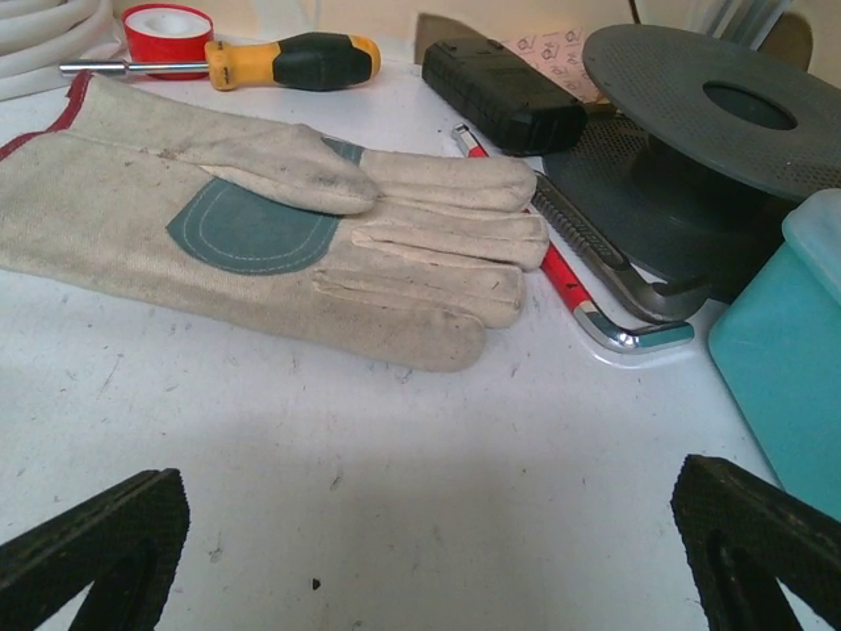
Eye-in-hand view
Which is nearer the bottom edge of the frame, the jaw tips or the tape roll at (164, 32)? the jaw tips
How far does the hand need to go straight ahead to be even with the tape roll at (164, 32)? approx. 0.276m
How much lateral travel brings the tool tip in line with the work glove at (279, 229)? left 0.065m
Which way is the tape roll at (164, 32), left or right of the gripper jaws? left
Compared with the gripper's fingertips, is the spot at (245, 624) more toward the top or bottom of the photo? bottom
